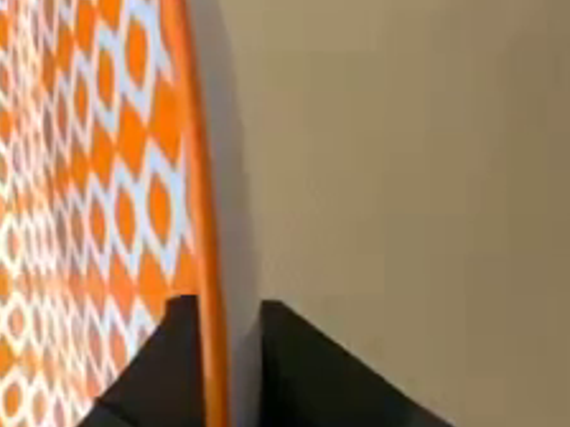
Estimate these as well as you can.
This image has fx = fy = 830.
Camera-to-pixel (408, 425) range?
1. 3.9 cm
2. 7.3 cm
Answer:
2. 7.3 cm
How far back from the lens is pixel (118, 69)?
1. 12.7 cm
2. 8.6 cm
Answer:
1. 12.7 cm
How far into the scene is pixel (85, 331), counting from the camera?
1. 26.6 cm
2. 15.4 cm
Answer:
2. 15.4 cm
Which one is less deep in the scene, pixel (283, 72) or pixel (494, 346)?
1. pixel (283, 72)
2. pixel (494, 346)
Answer:
2. pixel (494, 346)
Of the two, pixel (428, 199) and pixel (156, 311), which one is farther back?
1. pixel (156, 311)
2. pixel (428, 199)
Answer:
2. pixel (428, 199)
